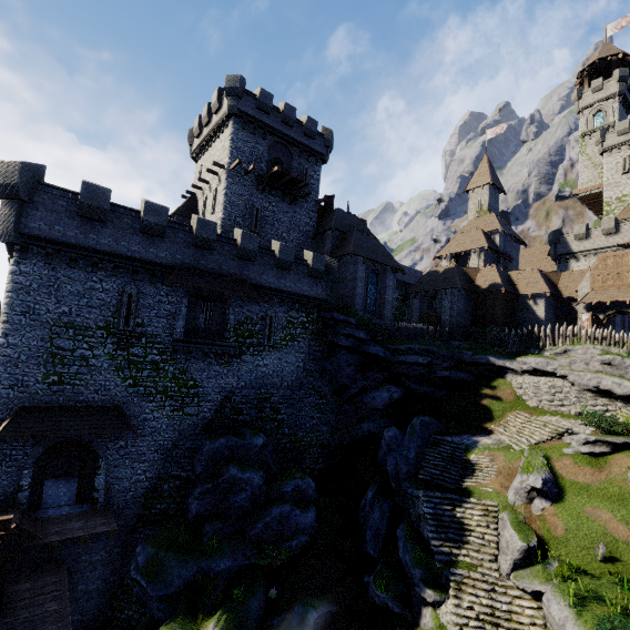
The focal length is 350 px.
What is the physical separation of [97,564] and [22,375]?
10.9 m

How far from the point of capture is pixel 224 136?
32838 mm

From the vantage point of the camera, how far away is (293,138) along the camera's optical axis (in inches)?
1375

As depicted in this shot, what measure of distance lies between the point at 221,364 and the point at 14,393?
414 inches

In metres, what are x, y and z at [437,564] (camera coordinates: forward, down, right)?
(15.82, 11.56, 5.70)

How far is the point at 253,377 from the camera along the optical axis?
2550 cm

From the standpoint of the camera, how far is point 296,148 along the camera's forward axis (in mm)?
35693

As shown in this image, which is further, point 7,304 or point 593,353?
point 593,353

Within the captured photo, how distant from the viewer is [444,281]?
37656mm

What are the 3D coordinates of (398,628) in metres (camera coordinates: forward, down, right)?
(15.79, 14.56, 3.90)

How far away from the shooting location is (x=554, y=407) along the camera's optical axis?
2509cm

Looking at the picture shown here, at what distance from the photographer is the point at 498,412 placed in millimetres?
26619

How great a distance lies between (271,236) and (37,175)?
1778cm

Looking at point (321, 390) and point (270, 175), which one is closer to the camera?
point (321, 390)

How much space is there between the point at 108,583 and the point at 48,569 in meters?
3.50

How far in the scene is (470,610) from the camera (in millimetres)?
13910

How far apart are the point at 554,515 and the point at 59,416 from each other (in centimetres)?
2530

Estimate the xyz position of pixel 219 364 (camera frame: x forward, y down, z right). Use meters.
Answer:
(24.08, 3.36, -6.43)

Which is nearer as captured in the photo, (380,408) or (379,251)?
(380,408)

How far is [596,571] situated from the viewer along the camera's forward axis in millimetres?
13742

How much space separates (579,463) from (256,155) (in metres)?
33.1

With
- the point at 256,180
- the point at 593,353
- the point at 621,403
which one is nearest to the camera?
the point at 621,403

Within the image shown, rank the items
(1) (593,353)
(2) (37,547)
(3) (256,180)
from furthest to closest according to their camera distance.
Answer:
(3) (256,180) > (1) (593,353) > (2) (37,547)
